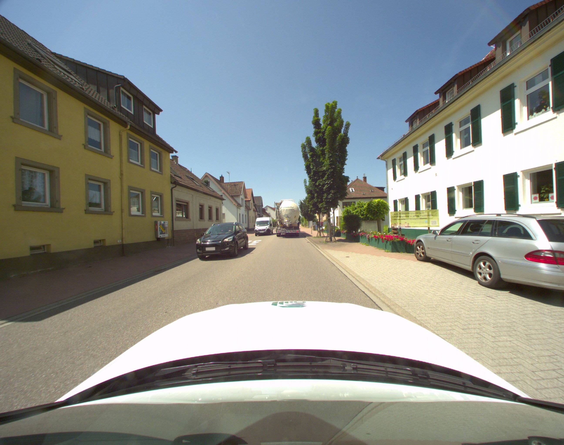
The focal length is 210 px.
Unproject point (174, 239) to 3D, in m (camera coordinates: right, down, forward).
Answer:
(-7.92, 1.31, 14.98)

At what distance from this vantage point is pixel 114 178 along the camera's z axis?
10116 millimetres

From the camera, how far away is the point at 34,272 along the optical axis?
6827 mm

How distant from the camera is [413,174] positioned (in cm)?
1597

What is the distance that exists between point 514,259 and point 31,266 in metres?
12.5

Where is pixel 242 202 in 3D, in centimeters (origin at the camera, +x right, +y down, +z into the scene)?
(-784, -336, 3822)

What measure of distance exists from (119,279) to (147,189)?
781cm

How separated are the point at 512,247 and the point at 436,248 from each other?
7.79ft

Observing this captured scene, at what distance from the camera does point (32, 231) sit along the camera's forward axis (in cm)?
684

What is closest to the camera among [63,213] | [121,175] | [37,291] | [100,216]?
[37,291]

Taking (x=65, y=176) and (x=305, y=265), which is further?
(x=65, y=176)

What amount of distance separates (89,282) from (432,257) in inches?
400

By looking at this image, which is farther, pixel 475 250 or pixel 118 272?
pixel 118 272

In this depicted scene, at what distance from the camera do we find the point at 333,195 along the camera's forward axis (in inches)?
521

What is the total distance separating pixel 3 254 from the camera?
6.13 metres

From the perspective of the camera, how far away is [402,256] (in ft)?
25.7

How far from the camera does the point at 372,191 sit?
42839 mm

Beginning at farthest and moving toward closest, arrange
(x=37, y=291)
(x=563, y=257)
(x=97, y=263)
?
(x=97, y=263), (x=37, y=291), (x=563, y=257)

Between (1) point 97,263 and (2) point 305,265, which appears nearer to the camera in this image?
(2) point 305,265

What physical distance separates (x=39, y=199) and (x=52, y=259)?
7.74ft

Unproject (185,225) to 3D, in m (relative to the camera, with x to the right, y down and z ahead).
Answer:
(-8.07, 0.35, 16.88)

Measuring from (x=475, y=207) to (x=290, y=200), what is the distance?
14.2m

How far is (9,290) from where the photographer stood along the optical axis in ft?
17.4
